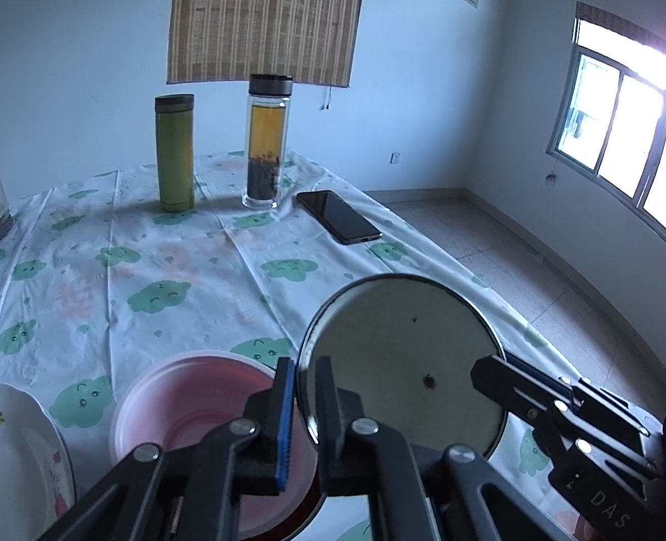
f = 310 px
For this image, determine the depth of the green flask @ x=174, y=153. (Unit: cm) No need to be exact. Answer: 39 centimeters.
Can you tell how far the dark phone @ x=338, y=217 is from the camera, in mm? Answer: 492 millimeters.
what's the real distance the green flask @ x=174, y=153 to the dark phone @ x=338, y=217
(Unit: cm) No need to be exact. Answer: 27 centimeters.
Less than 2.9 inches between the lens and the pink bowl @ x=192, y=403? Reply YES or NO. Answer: NO.
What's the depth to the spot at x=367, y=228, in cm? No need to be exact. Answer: 48 centimeters.
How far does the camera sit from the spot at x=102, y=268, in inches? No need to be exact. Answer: 12 inches.
